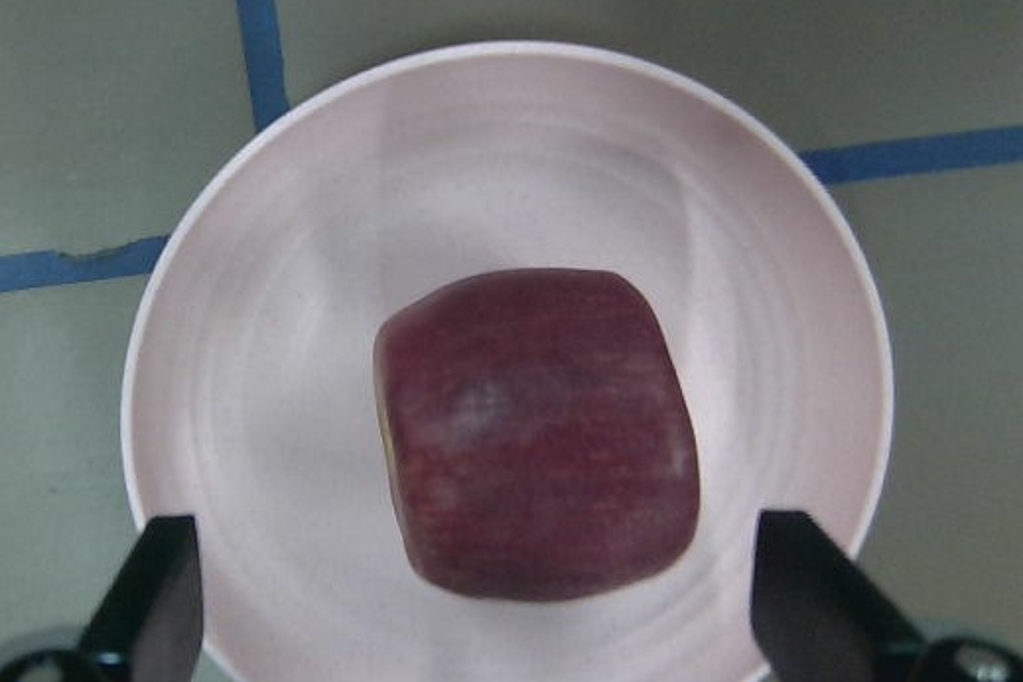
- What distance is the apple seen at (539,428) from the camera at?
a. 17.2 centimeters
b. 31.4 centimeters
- a.
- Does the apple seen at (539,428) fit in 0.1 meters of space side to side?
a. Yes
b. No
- a.
